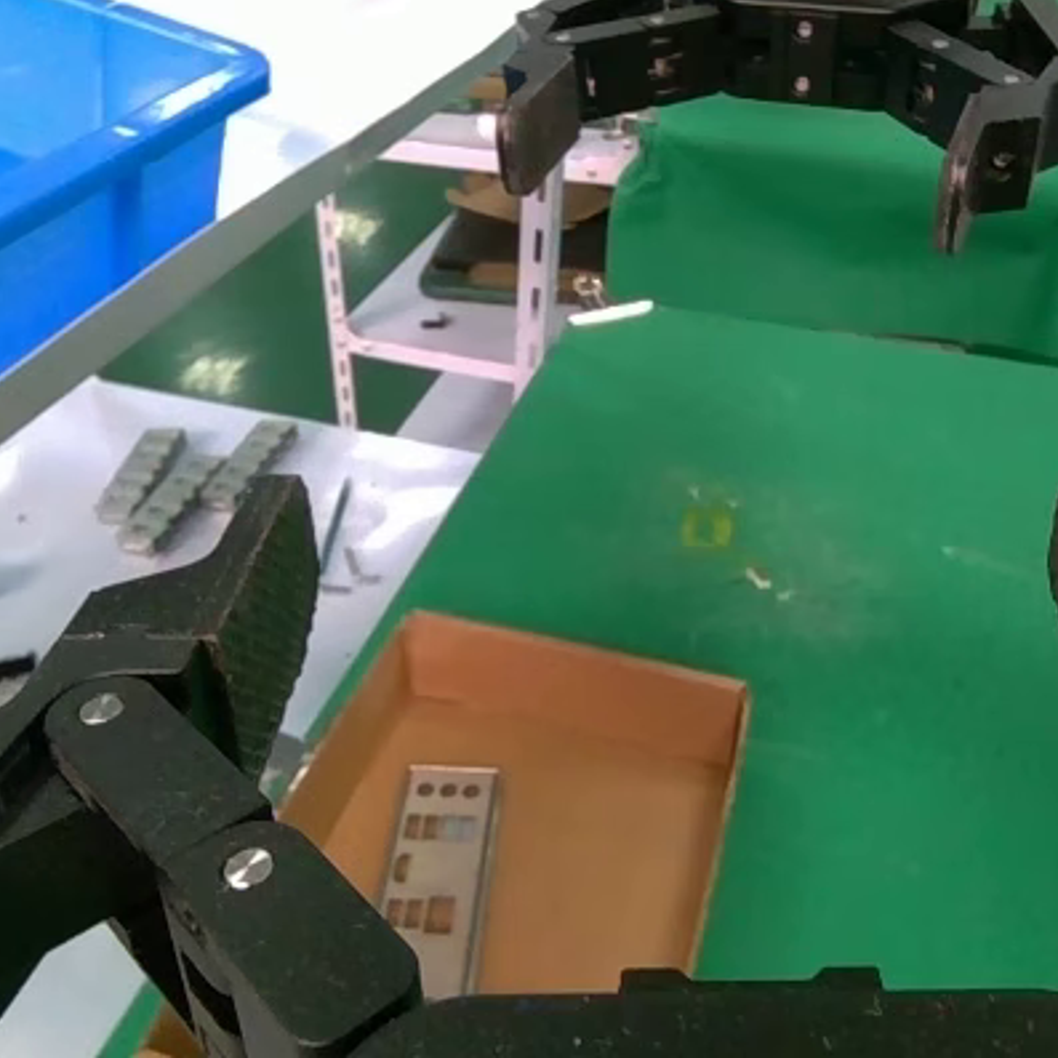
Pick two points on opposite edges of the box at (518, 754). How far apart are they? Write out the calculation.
Physical span ~ 14.2 cm
Edges: (479, 935), (544, 638)
Span in pixels = sqrt((544 - 479)**2 + (935 - 638)**2) = 304 px
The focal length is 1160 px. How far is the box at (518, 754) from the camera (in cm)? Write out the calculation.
Depth = focal length * physical span / span in pixels = 1160 * 14.2 / 304 = 54.2 cm
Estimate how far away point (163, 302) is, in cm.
41.3
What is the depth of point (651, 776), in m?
0.576
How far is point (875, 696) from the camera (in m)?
0.629
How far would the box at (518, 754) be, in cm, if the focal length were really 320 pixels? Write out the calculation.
Depth = focal length * physical span / span in pixels = 320 * 14.2 / 304 = 14.9 cm
